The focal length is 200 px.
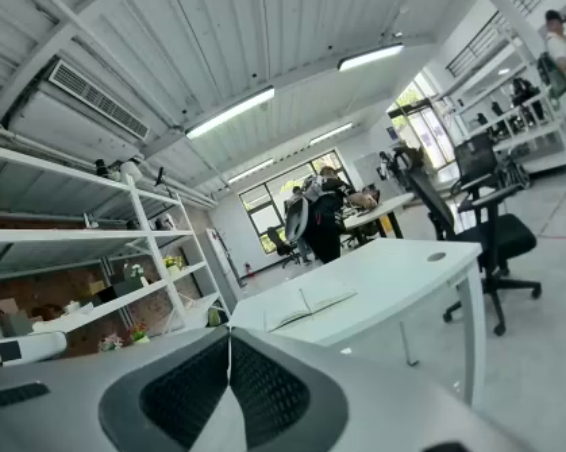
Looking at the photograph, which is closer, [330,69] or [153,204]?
[153,204]

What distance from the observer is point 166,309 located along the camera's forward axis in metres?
2.083

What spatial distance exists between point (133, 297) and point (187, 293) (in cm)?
197.6

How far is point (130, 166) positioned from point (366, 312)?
6.841ft

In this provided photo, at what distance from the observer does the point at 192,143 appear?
9.614ft

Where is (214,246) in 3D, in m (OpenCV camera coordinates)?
(-1.110, 0.333, 3.175)

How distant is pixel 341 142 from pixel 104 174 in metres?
5.898

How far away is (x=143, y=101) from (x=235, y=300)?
3050 millimetres

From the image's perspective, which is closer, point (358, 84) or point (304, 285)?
point (304, 285)

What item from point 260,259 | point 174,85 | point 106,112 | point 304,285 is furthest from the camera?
point 260,259

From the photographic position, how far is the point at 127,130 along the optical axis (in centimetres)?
156.3

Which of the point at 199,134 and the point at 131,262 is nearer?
the point at 131,262

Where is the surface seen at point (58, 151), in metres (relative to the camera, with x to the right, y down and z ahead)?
(-1.955, -0.719, 1.076)

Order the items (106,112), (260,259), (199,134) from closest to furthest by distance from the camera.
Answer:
(106,112) < (199,134) < (260,259)

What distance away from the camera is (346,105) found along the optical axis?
4.270 metres

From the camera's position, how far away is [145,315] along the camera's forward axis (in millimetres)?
1686

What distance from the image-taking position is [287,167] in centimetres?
560.4

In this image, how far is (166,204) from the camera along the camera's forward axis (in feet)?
6.985

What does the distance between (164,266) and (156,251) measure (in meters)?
0.138

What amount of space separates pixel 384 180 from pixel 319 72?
4114 millimetres

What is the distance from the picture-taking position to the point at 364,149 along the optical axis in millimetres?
5791

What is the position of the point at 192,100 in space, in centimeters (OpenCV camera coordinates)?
(-104.2, -158.9, 213.0)

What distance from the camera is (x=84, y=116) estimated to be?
3.574ft
